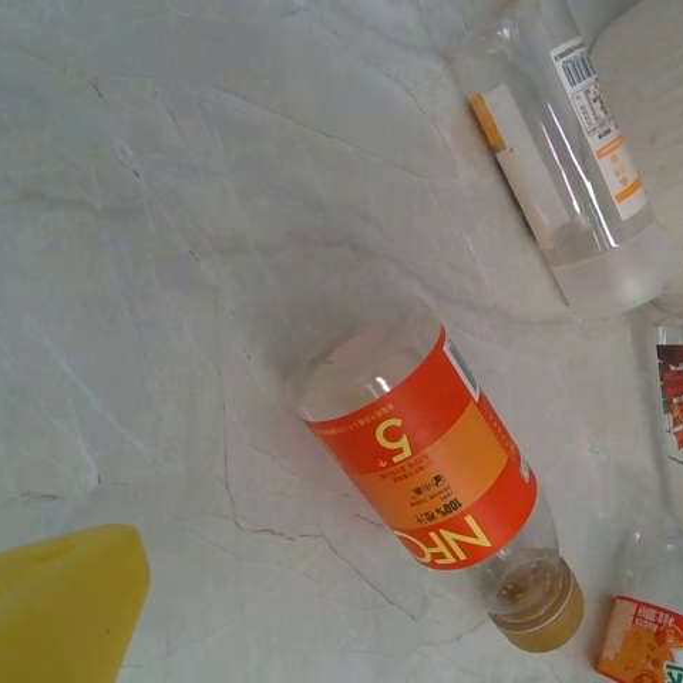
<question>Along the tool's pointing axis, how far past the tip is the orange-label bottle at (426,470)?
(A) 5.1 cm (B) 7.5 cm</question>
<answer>B</answer>
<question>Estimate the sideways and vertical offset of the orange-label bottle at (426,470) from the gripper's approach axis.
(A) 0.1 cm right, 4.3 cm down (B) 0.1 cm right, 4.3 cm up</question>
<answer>A</answer>
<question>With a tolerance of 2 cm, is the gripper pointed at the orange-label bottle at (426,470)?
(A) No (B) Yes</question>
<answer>A</answer>
